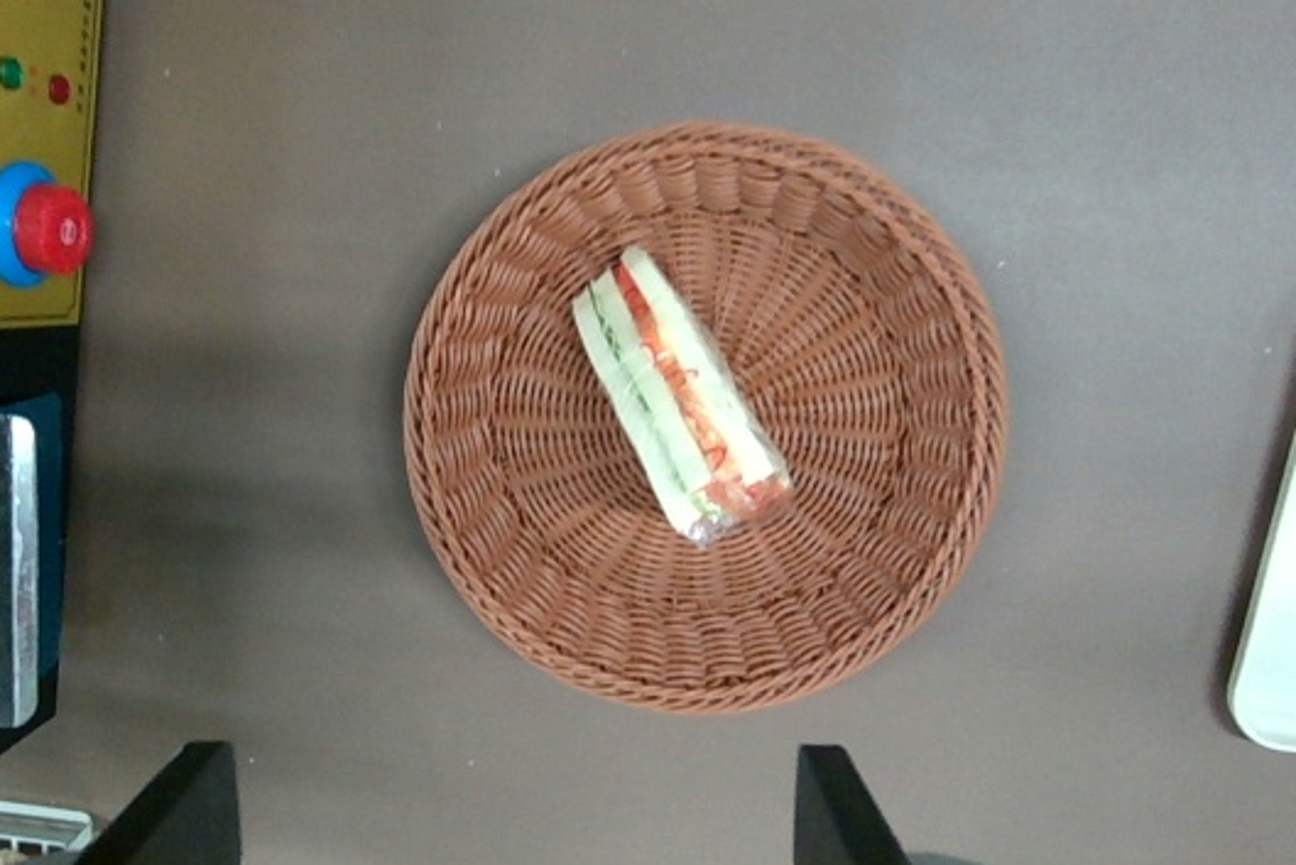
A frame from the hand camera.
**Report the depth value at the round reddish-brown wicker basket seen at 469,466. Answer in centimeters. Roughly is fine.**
around 51 centimeters

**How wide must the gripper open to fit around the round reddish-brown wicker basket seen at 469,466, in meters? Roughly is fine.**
around 0.29 meters

